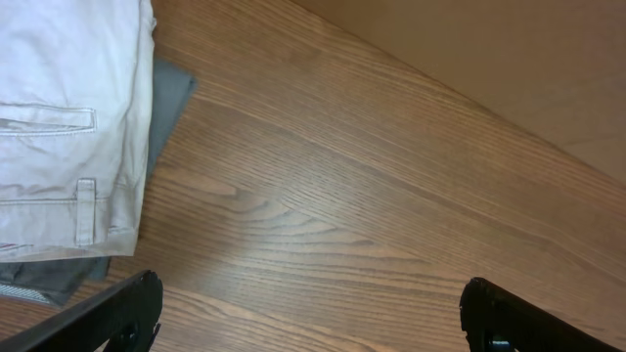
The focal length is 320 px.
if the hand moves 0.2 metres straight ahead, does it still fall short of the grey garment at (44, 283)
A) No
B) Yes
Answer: A) No
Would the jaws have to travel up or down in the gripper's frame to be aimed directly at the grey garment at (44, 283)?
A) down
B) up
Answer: A) down
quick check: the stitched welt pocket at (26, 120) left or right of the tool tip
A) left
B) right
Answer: A) left
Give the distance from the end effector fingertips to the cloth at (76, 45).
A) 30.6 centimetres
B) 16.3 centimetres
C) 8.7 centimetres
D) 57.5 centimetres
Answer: A) 30.6 centimetres
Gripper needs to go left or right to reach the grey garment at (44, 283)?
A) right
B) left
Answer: B) left
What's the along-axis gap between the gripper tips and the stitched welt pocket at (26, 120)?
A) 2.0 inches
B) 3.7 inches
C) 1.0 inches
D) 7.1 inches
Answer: D) 7.1 inches
